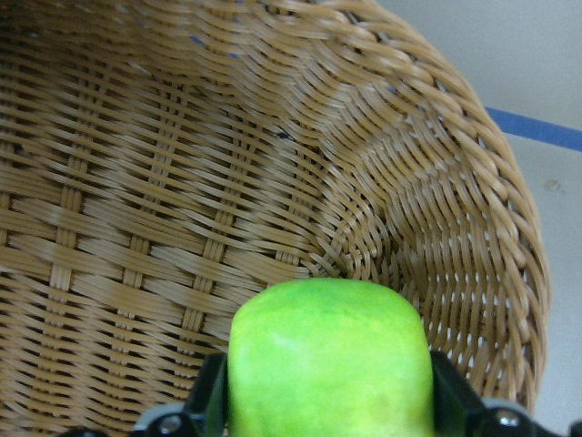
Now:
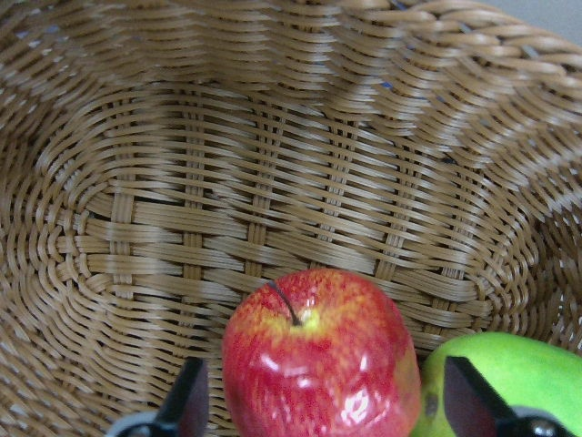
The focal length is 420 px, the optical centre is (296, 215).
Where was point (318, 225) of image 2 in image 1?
[142, 195]
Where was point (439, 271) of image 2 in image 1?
[273, 255]
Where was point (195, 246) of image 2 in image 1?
[3, 207]
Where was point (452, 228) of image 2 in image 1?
[288, 208]
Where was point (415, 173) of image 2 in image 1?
[249, 146]
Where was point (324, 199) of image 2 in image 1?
[149, 167]
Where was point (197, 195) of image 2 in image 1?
[7, 150]
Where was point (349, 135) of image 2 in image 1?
[178, 99]
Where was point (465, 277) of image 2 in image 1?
[300, 263]
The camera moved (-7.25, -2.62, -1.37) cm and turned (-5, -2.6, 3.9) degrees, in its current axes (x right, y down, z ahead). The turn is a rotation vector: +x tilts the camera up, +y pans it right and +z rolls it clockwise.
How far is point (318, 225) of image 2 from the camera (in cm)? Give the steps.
In image 1: (142, 195)
Lens distortion: small
With the camera's turn undone = (142, 195) rotated by (5, 2.6, -3.9) degrees = (160, 168)
Parallax in x = 160 - 318 = -158 px
Pixels from centre = 160 - 296 = -136 px
Depth = (focal length · move right - pixels from centre · move ahead) / parallax = (420 · (-7.25) - (-136) · (-1.37)) / (-158) = (-3045 - 186.32) / (-158) = -3231.32 / (-158) = 20.5 cm
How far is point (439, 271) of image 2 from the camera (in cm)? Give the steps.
In image 1: (273, 255)
Lens distortion: small
With the camera's turn undone = (273, 255) rotated by (5, 2.6, -3.9) degrees = (294, 219)
Parallax in x = 294 - 439 = -145 px
Pixels from centre = 294 - 296 = -2 px
Depth = (focal length · move right - pixels from centre · move ahead) / parallax = (420 · (-7.25) - (-2) · (-1.37)) / (-145) = (-3045 - 2.74) / (-145) = -3047.74 / (-145) = 21.0 cm
